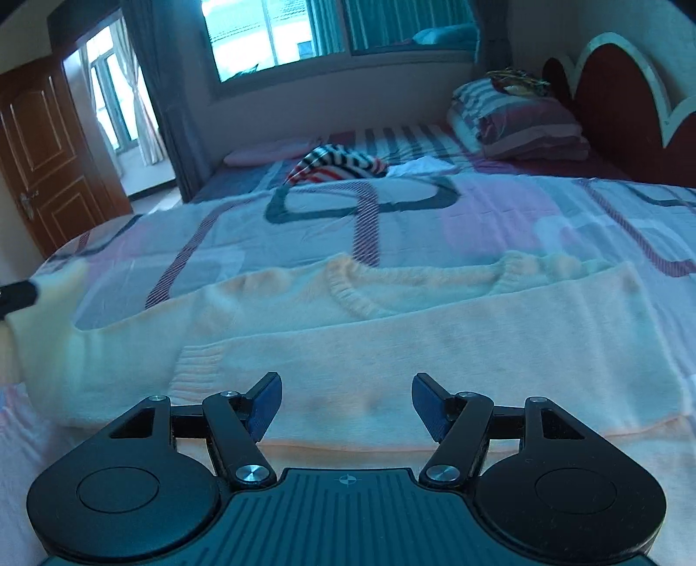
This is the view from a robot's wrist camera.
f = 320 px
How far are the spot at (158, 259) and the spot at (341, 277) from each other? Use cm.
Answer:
26.5 cm.
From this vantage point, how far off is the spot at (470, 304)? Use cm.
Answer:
22.5 cm.
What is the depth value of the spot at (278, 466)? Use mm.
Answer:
159 mm.
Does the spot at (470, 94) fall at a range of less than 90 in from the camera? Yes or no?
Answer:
Yes.
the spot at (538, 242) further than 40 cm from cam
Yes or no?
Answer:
No.
